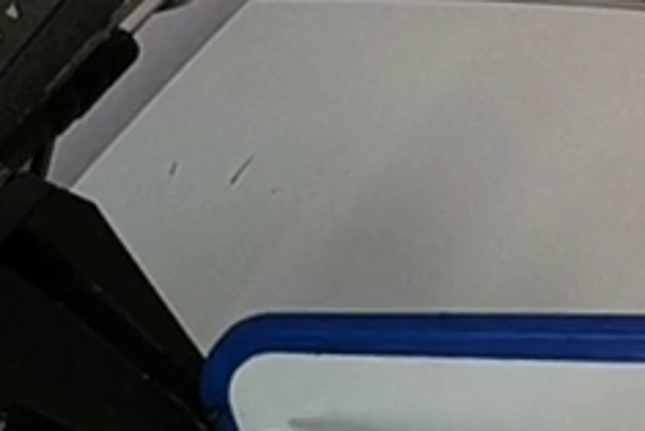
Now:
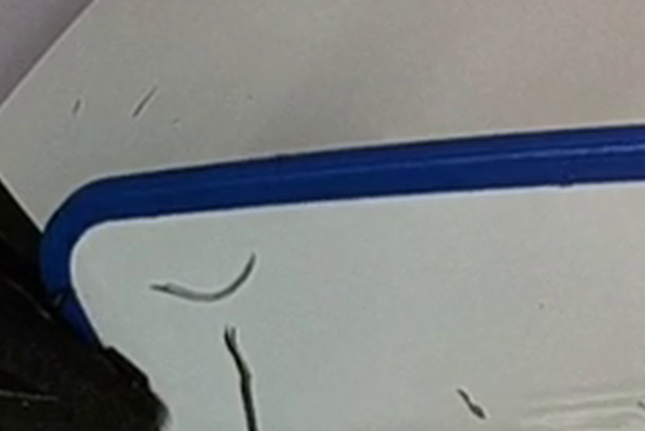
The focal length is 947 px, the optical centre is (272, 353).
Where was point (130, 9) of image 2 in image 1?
[227, 74]
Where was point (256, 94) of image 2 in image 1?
[353, 171]
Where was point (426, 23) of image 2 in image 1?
[521, 109]
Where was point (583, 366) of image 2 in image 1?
out of view
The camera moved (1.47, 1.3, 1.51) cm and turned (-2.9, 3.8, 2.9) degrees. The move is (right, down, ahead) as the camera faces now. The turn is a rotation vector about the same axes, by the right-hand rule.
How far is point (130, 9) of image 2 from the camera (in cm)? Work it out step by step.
Same point in image 1: (227, 74)
Lens distortion: too large to triangulate
Estimated depth: about 67.7 cm
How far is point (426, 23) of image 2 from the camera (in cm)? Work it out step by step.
Same point in image 1: (521, 109)
Lens distortion: too large to triangulate
Estimated depth: about 51.0 cm
